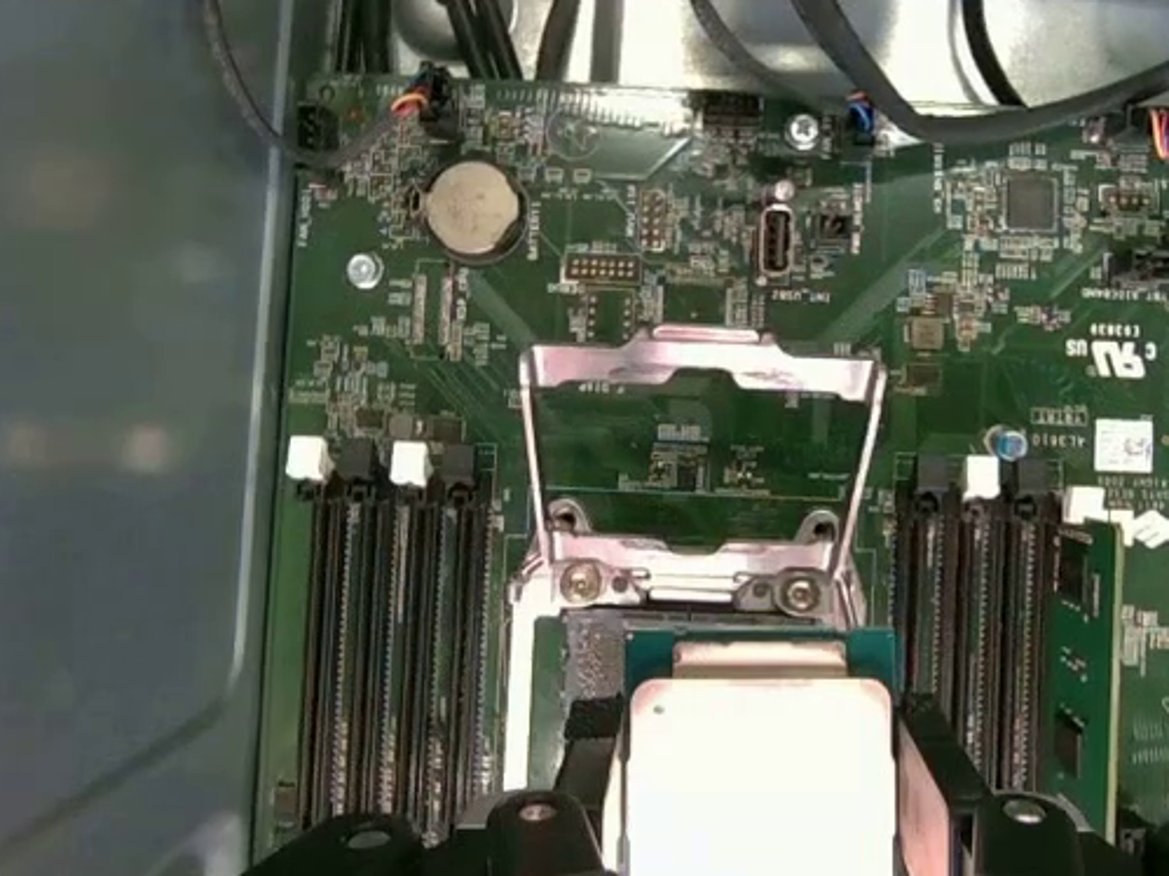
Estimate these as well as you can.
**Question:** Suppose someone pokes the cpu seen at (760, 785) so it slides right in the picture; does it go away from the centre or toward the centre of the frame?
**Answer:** Away from the centre.

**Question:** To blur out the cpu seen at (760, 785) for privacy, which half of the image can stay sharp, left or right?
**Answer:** Left.

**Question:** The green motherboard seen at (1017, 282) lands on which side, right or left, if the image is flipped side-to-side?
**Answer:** Left.

